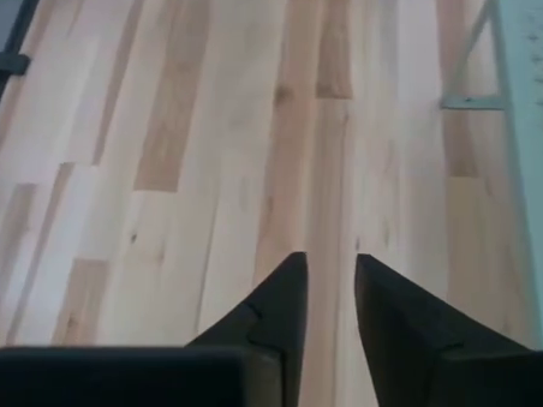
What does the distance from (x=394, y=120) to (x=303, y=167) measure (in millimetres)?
105

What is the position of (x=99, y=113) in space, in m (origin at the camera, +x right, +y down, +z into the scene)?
(-0.188, -0.099, 0.442)

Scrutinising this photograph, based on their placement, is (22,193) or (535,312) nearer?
(535,312)

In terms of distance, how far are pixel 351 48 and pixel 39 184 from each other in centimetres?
36.1

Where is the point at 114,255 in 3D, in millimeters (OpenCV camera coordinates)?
(-149, 49, 383)

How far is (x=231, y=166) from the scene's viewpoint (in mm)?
399

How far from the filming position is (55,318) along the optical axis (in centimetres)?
37.0

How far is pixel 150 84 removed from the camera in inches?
17.58

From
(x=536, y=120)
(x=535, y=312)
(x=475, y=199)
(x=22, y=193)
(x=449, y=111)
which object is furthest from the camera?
(x=22, y=193)

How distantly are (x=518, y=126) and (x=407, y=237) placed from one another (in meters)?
0.158

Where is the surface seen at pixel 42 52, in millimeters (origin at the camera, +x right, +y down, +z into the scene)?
(-272, -180, 483)

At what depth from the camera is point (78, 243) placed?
392mm

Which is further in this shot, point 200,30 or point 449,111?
point 200,30

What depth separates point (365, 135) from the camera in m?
0.391

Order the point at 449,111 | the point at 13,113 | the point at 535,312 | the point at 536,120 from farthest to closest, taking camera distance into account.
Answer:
the point at 13,113 > the point at 449,111 > the point at 536,120 > the point at 535,312

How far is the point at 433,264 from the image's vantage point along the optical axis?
339mm

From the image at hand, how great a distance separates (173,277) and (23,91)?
29.3 cm

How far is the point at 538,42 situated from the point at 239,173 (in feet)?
0.867

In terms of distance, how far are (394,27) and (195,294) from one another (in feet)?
1.165

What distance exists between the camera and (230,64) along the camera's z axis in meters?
0.443

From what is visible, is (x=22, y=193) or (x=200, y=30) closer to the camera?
(x=22, y=193)

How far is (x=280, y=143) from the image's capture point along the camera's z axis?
40.0 centimetres

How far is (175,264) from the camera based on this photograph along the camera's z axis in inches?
14.63
